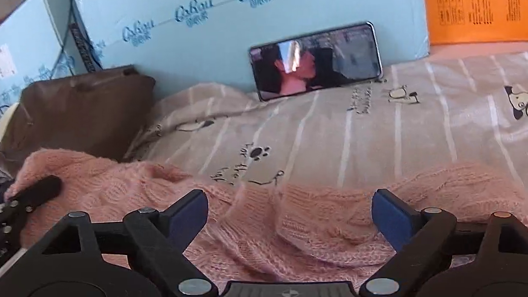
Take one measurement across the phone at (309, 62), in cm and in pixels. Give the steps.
Physical size ≈ 16.0 cm
Endpoints: (253, 74), (377, 49)
Apparent size = √((377 − 253)² + (74 − 49)²) = 126 px
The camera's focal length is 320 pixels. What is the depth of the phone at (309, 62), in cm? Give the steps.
Depth = focal length × physical size ÷ apparent size = 320 × 16.0 ÷ 126 = 40.6 cm
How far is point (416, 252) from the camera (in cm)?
6.8
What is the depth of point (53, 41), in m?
0.410
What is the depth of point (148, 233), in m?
0.077
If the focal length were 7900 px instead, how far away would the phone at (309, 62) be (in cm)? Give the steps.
Depth = focal length × physical size ÷ apparent size = 7900 × 16.0 ÷ 126 = 1003.2 cm
